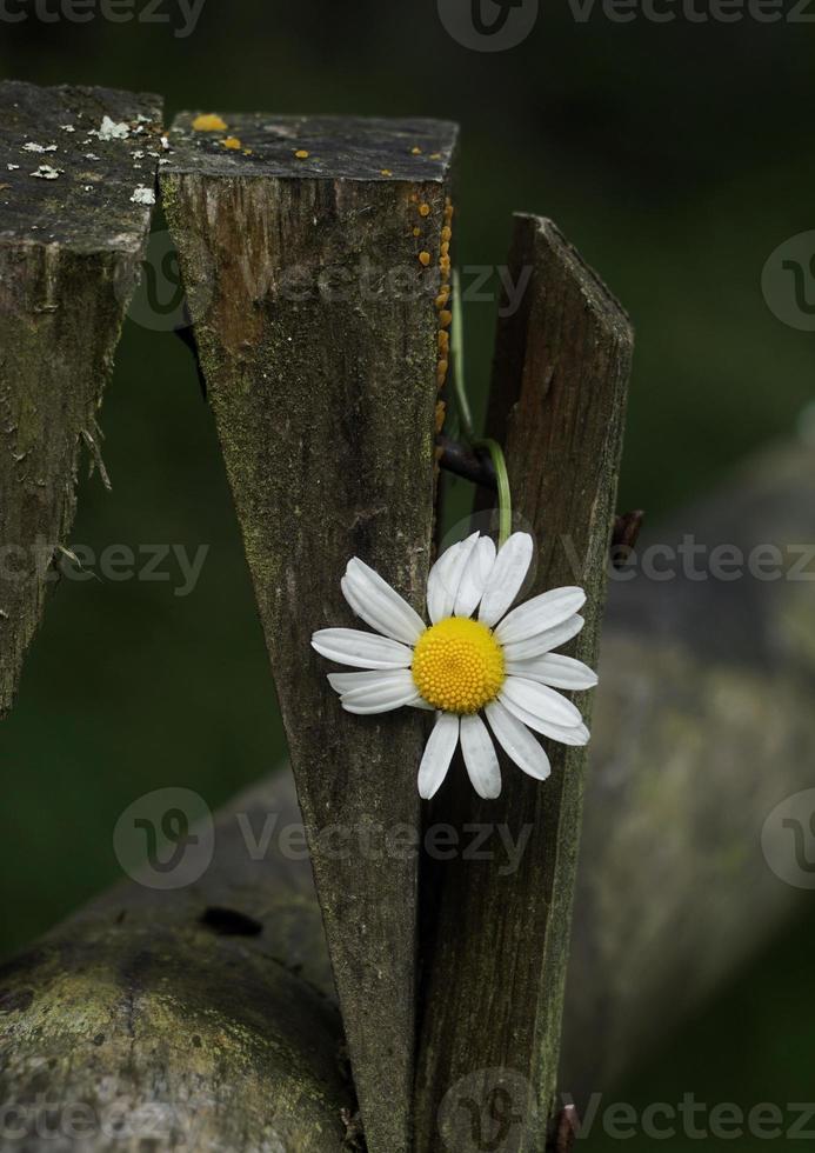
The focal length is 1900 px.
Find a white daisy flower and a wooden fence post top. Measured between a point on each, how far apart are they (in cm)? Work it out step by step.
White daisy flower: at (467, 660), depth ≈ 28.5 cm
Wooden fence post top: at (313, 147), depth ≈ 31.6 cm
Gap in the image plane ≈ 8.8 cm
Depth gap = 31.6 - 28.5 = 3.1 cm
Straight-line distance = √(gap in the image plane² + depth gap²) = √(8.8² + 3.1²) = 9.3 cm
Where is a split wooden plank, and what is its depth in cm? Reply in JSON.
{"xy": [529, 901], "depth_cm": 30.6}
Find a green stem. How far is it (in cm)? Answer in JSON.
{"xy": [467, 415], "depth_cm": 31.9}
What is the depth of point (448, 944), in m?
0.31
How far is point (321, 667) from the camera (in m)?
0.29
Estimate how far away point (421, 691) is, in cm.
28.7
